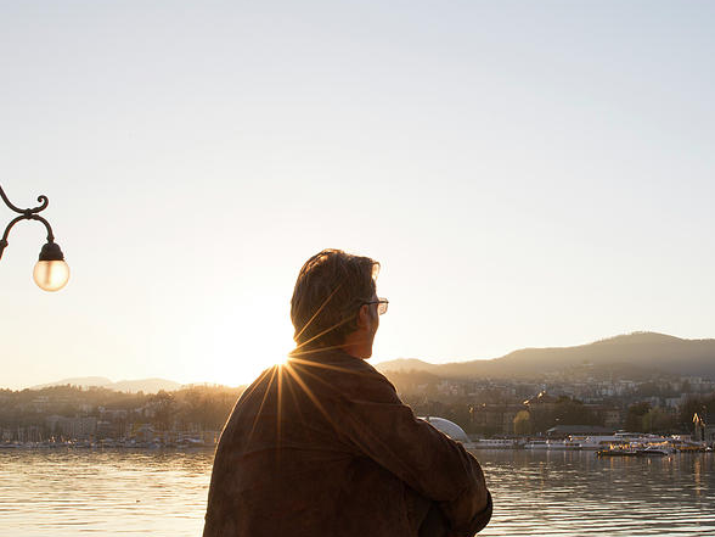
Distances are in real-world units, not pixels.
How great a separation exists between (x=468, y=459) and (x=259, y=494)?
0.69m

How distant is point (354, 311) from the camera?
11.8 feet

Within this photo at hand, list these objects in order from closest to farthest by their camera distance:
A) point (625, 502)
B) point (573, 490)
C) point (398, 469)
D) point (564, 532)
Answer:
1. point (398, 469)
2. point (564, 532)
3. point (625, 502)
4. point (573, 490)

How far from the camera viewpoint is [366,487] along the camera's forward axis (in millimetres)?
3358

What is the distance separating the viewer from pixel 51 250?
31.2ft

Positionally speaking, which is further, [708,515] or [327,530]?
[708,515]

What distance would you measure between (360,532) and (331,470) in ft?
0.71

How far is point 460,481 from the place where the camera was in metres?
3.32

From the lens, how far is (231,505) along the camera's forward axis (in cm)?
345

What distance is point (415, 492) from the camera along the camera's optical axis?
3458 mm

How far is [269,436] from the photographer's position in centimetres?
344

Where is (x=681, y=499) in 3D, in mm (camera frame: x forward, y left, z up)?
(62433, -19686, -14050)

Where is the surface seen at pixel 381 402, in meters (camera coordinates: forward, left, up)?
(3.30, -0.07, -0.42)

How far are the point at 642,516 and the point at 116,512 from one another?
28.4 metres

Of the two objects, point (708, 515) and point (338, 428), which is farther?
point (708, 515)

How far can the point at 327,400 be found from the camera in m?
3.34

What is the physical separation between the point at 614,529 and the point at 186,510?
84.4ft

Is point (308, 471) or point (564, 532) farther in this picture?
point (564, 532)

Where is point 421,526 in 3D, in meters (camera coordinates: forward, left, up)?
(3.53, -0.22, -0.88)

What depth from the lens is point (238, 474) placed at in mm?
3462

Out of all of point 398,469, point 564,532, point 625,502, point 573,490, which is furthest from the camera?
point 573,490

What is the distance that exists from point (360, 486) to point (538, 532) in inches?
1639

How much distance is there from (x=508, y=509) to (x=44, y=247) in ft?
166
